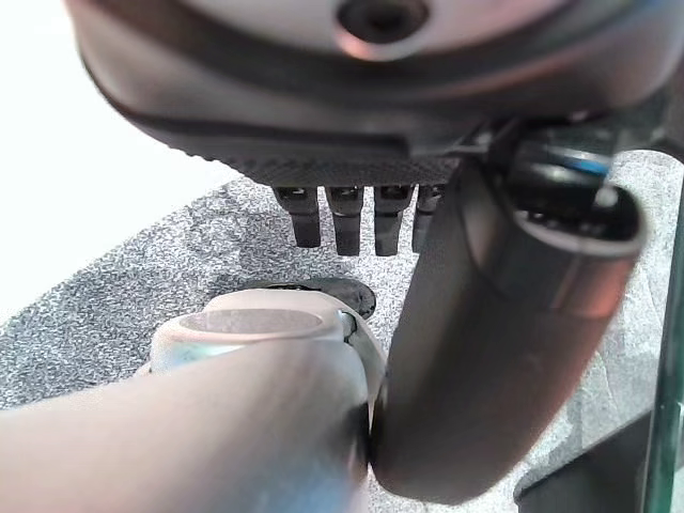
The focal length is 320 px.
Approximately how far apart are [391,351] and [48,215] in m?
0.496

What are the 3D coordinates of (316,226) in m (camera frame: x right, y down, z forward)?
(-0.021, -0.022, 0.162)

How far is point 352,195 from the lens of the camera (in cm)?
13.7

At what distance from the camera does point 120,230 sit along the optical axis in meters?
0.401

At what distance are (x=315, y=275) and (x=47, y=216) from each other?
1.076 ft

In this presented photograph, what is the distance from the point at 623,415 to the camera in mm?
530

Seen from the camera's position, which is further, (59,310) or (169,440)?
(59,310)

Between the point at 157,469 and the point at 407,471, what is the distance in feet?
0.201

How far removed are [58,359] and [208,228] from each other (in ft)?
0.770

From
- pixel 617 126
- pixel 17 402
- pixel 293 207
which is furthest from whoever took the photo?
pixel 17 402

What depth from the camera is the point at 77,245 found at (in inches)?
15.43

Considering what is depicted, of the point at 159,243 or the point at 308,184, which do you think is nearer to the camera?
the point at 308,184

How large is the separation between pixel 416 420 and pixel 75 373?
0.485 m

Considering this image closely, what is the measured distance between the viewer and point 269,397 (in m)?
0.082

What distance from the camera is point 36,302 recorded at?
382mm

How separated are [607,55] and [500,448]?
0.248ft

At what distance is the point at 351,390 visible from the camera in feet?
0.331

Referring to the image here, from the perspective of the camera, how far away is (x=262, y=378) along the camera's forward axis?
8.5 centimetres

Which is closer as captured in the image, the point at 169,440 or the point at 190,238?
the point at 169,440

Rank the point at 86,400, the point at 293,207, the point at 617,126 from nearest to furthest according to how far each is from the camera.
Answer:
the point at 617,126, the point at 86,400, the point at 293,207

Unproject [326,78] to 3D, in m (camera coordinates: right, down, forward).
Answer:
(-0.005, -0.030, 0.051)

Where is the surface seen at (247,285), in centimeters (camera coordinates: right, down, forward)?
(-14.6, 2.1, 42.8)

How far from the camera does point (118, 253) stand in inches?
15.74
